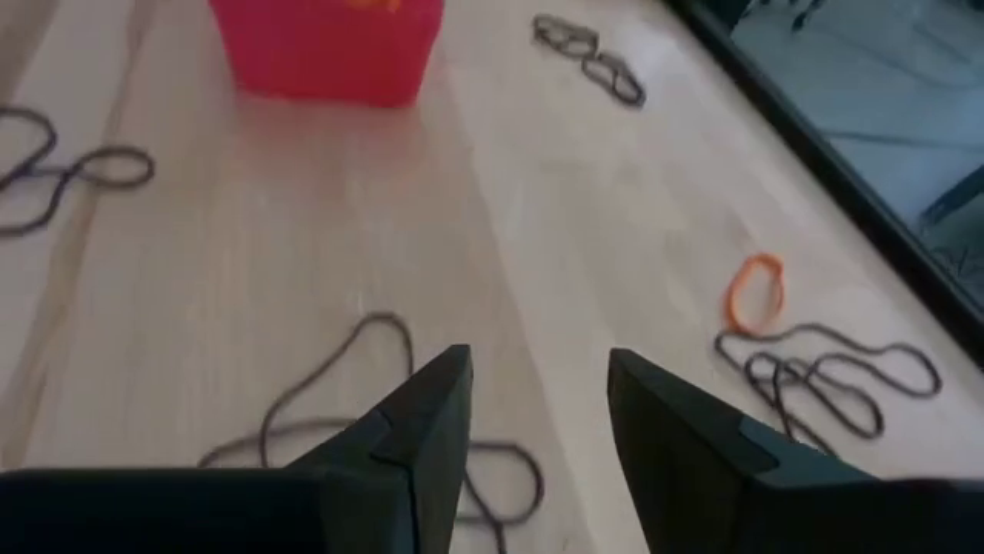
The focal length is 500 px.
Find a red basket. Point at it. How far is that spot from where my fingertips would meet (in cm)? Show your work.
Where the fingertips would meet: pixel (546, 364), depth ≈ 10.9 cm
Red basket: pixel (315, 48), depth ≈ 27.9 cm
Forward = object depth - fingertip depth = 27.9 - 10.9 = 17.0 cm
Right of the fingertips ≈ -11.3 cm
Down from the fingertips ≈ -14.8 cm
Distance = sqrt(forward^2 + right^2 + down^2) = sqrt(17.0^2 + (-11.3)^2 + (-14.8)^2) = 25.2 cm
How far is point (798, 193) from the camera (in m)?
0.39
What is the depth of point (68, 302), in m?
0.19
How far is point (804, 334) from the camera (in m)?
0.29
